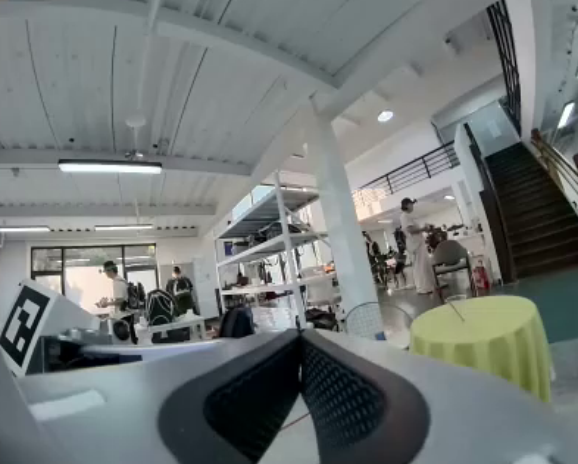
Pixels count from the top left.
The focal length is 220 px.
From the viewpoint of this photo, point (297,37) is 139cm away.
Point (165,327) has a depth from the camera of 223cm.
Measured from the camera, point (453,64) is 464cm away.
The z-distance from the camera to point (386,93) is 636cm.
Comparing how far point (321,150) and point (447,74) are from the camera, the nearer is point (321,150).
